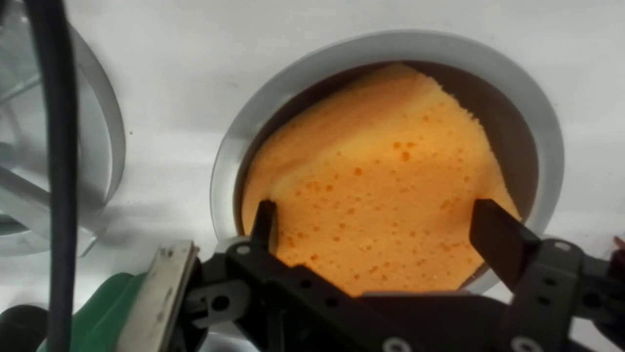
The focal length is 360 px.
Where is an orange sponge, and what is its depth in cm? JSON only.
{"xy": [374, 170], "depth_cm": 14.4}
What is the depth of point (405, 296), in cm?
9.6
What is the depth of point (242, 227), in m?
0.177
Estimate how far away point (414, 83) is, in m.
0.140
